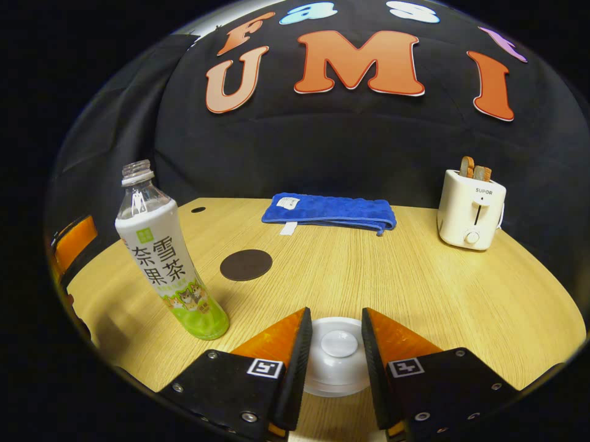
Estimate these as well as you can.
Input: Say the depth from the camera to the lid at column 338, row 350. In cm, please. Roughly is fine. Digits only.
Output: 10
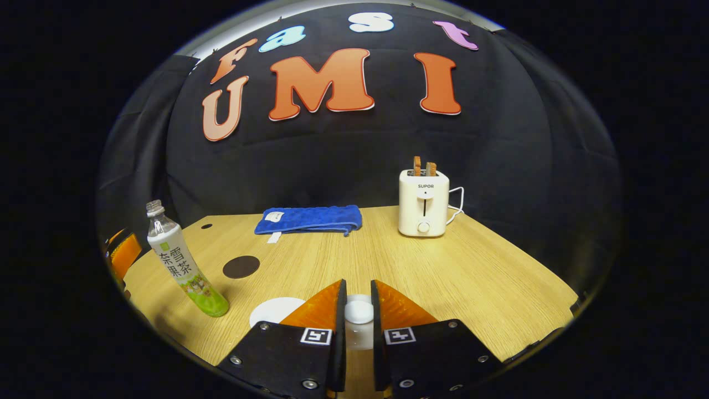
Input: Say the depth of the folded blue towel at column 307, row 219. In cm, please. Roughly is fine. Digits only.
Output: 53
